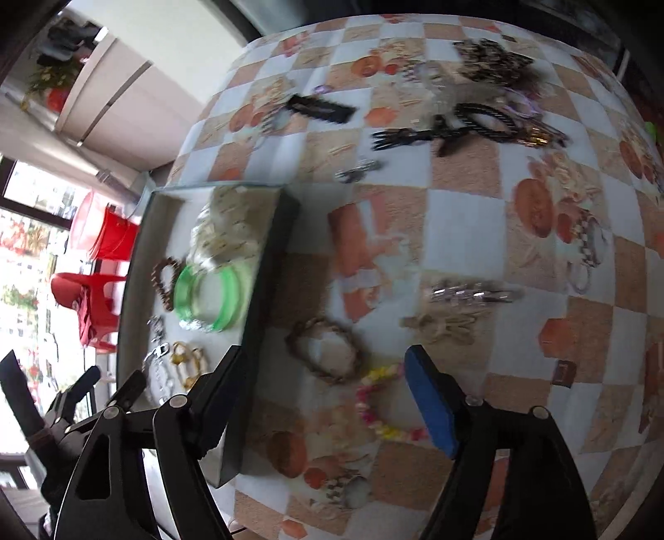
Looking through the camera, the spot at (397,335) is about 17.8 cm away.
The distance between the lens and the spot at (253,291) is 18.7 cm.
In camera coordinates, the spot at (386,101) has a depth of 20.9 cm.
The camera's distance to the spot at (347,499) comes out to 16.6 cm.
